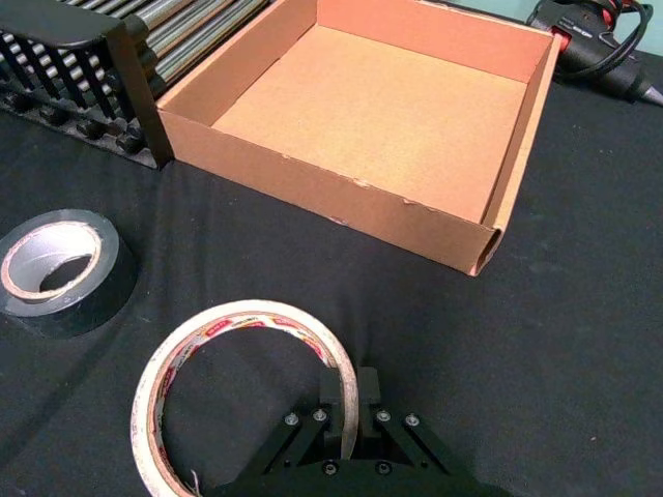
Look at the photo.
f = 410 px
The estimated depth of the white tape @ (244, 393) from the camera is 179 millimetres.
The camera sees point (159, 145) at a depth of 243 millimetres.
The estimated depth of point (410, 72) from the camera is 321 millimetres.
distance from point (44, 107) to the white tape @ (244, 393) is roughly 236 millimetres
